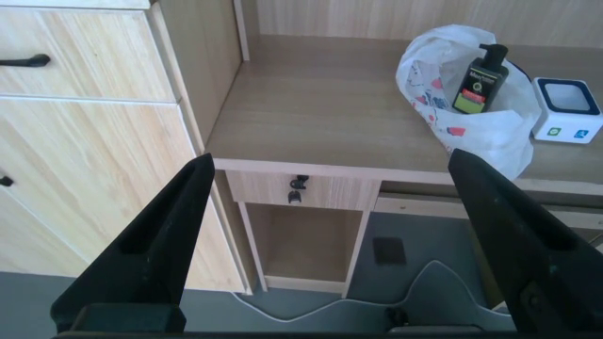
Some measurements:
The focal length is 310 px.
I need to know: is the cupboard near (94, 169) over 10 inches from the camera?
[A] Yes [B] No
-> A
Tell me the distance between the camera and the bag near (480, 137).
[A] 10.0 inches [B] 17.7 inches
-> B
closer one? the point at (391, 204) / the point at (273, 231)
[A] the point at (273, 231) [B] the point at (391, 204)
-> B
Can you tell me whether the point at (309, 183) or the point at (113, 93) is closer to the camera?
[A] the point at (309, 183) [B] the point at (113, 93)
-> B
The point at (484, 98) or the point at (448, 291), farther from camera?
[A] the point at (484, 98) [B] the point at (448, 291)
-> B
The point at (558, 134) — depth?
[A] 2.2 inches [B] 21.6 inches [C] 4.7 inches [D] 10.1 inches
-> B
